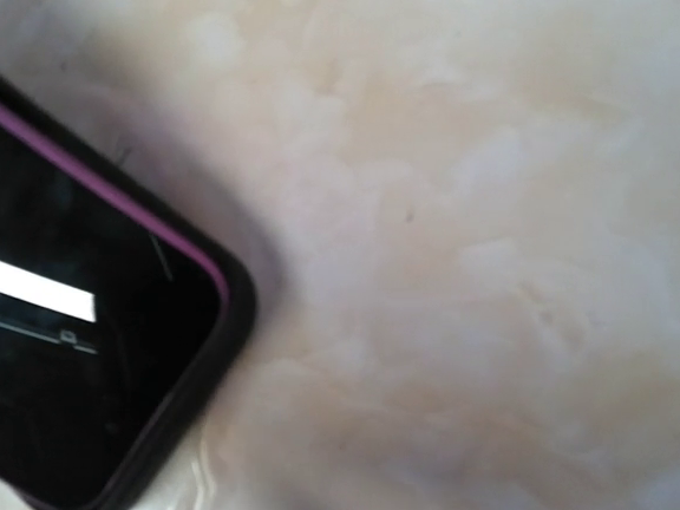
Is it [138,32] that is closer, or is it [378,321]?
[378,321]

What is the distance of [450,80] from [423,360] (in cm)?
6.4

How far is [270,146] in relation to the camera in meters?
0.140

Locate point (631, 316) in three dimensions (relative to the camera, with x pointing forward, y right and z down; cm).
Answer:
(12.0, 6.2, 1.3)

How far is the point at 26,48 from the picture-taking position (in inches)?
6.26

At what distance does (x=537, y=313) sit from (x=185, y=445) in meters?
0.084

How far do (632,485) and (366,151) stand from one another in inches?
3.66

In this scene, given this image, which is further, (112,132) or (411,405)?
(112,132)

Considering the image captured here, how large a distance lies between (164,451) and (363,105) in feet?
0.298

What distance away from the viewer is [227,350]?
0.126 metres

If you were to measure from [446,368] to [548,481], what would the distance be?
0.105 ft

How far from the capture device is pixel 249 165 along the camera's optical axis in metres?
0.140

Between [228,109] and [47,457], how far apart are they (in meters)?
0.092

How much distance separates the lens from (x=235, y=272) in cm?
12.9

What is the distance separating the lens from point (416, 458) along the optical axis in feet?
0.404

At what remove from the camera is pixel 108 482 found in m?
0.125

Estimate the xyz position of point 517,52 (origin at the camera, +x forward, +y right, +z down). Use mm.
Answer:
(133, 41, -47)

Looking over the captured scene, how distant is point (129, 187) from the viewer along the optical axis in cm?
12.9

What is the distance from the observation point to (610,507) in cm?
11.4

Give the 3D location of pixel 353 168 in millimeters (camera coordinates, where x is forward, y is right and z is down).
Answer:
(135, 3, -20)
